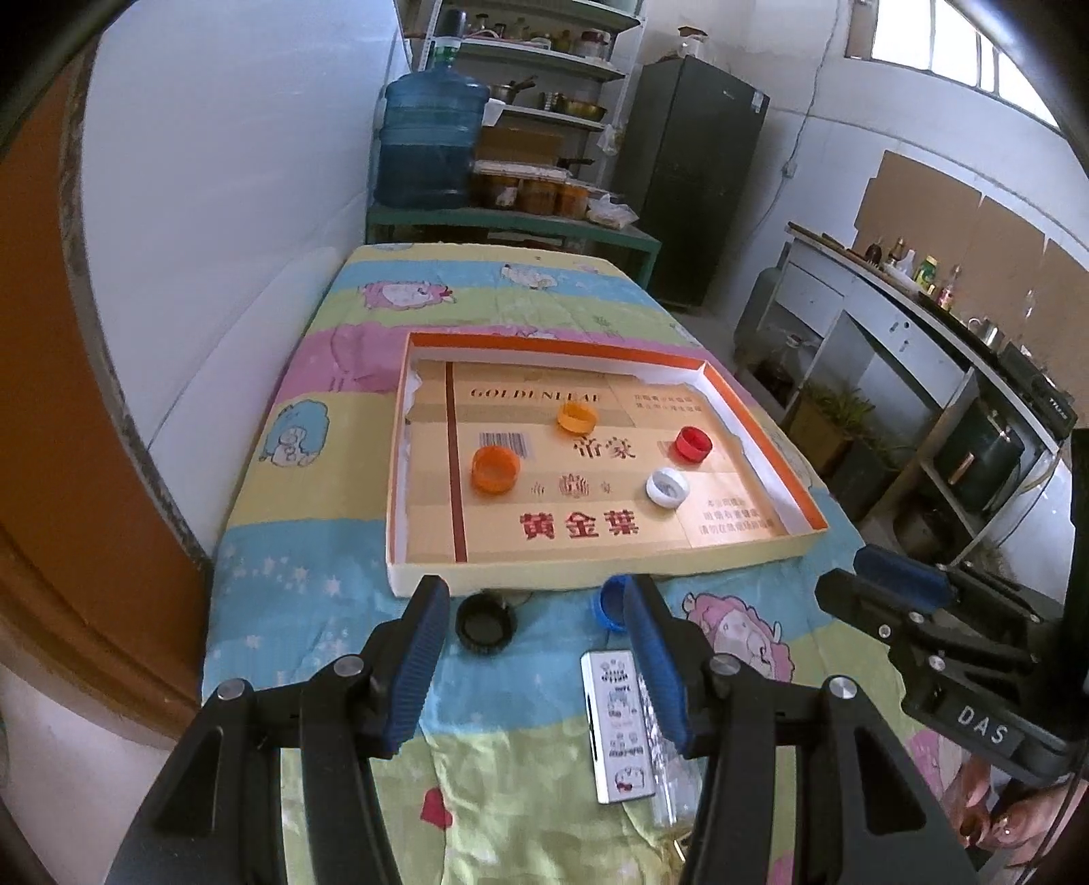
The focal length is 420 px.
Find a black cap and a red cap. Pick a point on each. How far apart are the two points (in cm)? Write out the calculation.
Black cap: pixel (485, 625), depth ~ 19.5 cm
Red cap: pixel (693, 446), depth ~ 33.6 cm
Gap in the image plane ~ 18.4 cm
Depth gap = 33.6 - 19.5 = 14.1 cm
Total distance = sqrt(gap in the image plane**2 + depth gap**2) = sqrt(18.4**2 + 14.1**2) = 23.2 cm
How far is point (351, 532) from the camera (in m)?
0.221
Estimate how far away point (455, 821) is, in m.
0.129
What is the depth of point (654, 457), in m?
0.318
